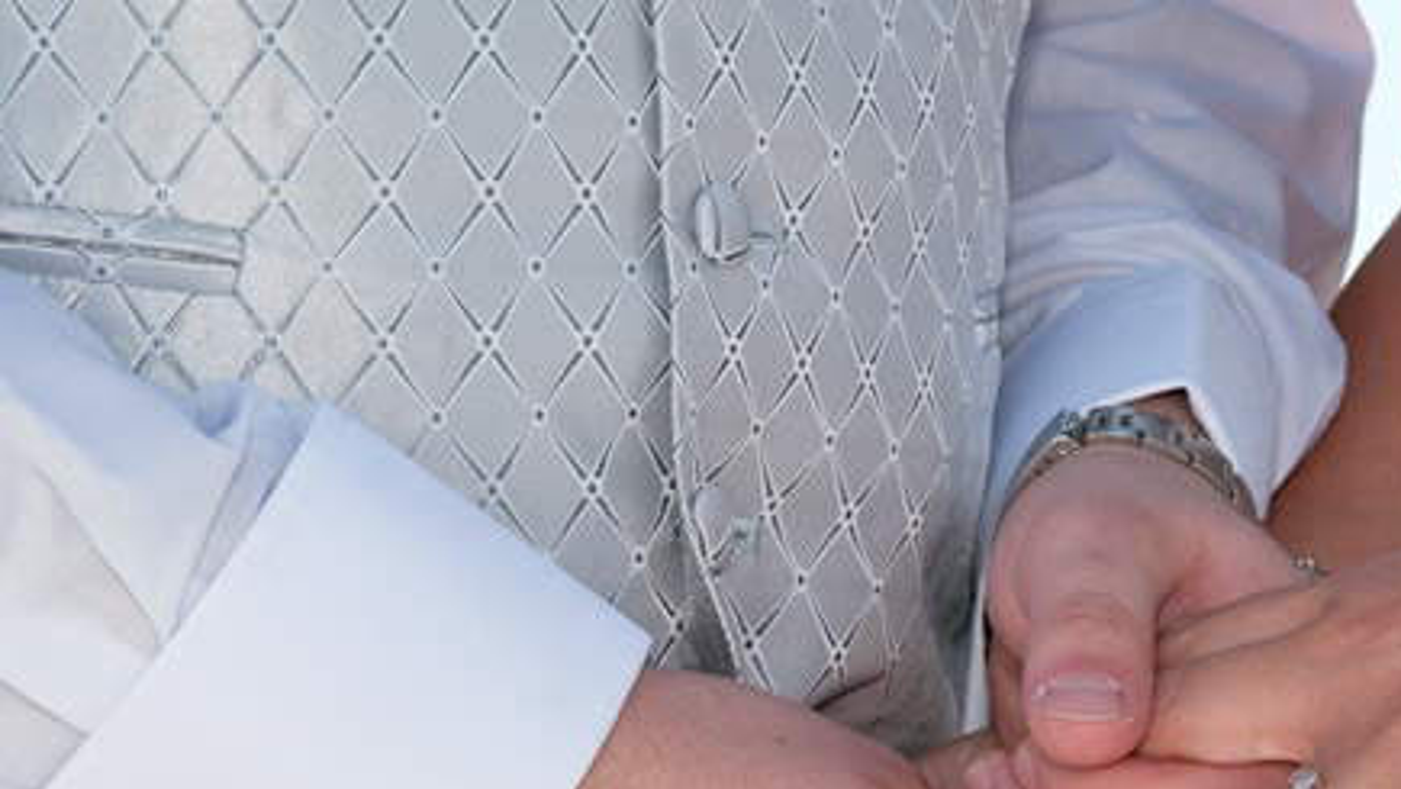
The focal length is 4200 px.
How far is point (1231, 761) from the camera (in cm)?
99.2
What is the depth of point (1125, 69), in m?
1.203
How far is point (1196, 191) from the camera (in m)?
1.211
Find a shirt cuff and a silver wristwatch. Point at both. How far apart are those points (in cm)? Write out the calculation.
Shirt cuff: pixel (1177, 355), depth ≈ 113.8 cm
Silver wristwatch: pixel (1138, 436), depth ≈ 110.7 cm
Difference across the image ≈ 2.7 cm
Depth difference = 113.8 − 110.7 = 3.1 cm
Straight-line distance = √(difference across the image² + depth difference²) = √(2.7² + 3.1²) = 4.1 cm
